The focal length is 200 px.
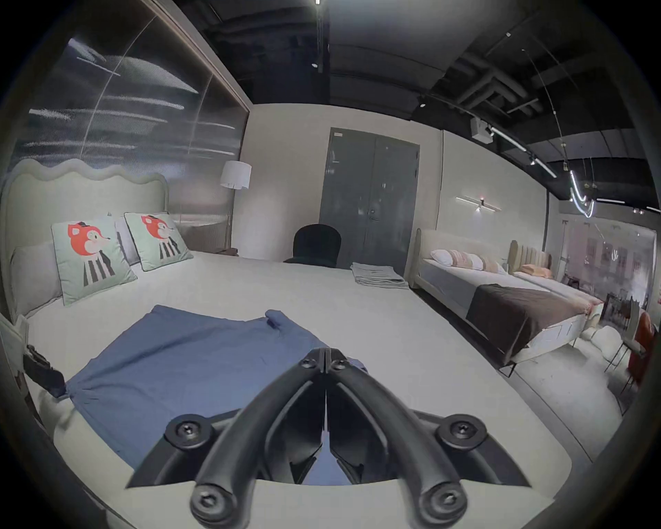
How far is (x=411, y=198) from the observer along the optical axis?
2.775 meters

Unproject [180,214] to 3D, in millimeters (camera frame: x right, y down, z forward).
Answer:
(-1529, -509, 1581)

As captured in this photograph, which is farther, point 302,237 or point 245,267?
point 302,237

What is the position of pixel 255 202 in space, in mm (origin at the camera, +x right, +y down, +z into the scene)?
(-1116, -930, 2692)

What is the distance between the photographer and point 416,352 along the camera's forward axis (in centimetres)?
47.4

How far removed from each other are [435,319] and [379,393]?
76.5cm

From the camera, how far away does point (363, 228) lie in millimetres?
2866

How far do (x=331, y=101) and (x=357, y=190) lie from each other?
1.534m

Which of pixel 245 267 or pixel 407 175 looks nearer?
pixel 245 267

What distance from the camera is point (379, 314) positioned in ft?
2.320

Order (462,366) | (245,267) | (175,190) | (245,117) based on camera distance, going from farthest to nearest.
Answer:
1. (245,117)
2. (175,190)
3. (245,267)
4. (462,366)

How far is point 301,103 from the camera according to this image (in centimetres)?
240.5

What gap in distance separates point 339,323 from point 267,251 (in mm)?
2469

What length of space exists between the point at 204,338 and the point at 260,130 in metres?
3.192

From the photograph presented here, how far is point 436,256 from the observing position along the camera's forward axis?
8.289ft

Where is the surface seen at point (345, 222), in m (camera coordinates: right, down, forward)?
(0.216, -0.620, 2.837)

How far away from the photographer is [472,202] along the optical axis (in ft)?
9.001

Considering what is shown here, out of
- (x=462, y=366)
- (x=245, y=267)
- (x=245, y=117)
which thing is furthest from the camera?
(x=245, y=117)

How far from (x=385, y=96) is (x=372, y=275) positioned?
2.626 m

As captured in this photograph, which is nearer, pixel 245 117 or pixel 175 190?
pixel 175 190

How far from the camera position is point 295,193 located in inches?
106.77

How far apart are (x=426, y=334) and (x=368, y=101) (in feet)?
10.310

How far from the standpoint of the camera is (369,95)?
6.743 feet
